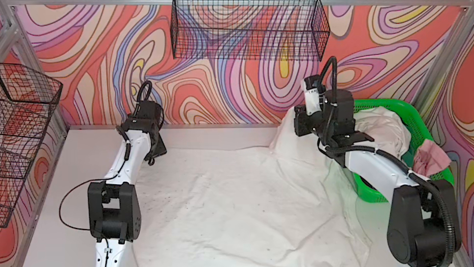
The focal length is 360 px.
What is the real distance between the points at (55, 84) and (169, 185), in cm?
41.5
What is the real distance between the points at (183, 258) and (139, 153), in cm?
29.9
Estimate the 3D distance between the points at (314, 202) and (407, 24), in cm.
56.5
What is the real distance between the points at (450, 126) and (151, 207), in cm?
90.5
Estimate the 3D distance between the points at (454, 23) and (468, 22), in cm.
3.5
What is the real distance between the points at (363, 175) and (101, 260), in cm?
54.4
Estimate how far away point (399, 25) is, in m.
1.02
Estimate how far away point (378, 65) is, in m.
1.12
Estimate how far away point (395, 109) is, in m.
1.18
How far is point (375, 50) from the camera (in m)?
1.08
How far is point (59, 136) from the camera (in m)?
1.27
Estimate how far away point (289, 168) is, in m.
1.08
